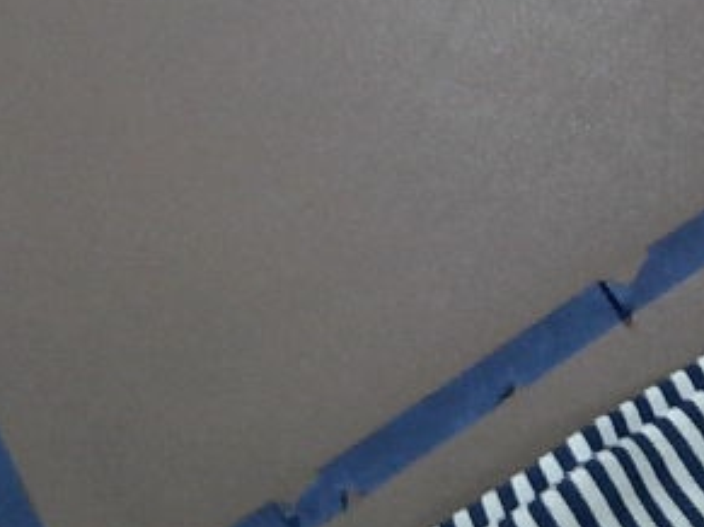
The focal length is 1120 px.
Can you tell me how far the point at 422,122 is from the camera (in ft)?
0.798

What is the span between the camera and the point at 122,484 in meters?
0.230

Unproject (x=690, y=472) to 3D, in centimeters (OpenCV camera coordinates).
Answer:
(6.2, 3.8, 19.9)

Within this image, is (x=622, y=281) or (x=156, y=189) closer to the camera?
(x=622, y=281)

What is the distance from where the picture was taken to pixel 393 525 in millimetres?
211

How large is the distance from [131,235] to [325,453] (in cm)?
6.8

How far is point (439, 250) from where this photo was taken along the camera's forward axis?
23.0 cm

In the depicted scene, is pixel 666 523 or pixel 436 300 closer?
pixel 666 523

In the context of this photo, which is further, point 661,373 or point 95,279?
point 95,279

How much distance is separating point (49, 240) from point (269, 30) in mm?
69

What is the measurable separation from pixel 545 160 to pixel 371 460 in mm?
72

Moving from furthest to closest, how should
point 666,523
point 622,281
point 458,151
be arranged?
point 458,151 → point 622,281 → point 666,523

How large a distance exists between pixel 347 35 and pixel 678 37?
0.074m

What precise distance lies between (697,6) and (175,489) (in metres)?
0.149

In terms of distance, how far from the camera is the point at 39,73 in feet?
0.900

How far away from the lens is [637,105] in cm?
23.2

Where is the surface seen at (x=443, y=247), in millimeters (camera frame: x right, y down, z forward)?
(19, -3, 230)

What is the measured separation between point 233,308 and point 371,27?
7.2 cm

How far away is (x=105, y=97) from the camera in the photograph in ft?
0.875

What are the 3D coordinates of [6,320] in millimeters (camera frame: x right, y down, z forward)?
(-74, 12, 250)

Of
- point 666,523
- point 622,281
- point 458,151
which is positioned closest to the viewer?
point 666,523

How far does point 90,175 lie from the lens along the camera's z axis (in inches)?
10.23

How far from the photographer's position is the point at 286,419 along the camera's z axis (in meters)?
0.226
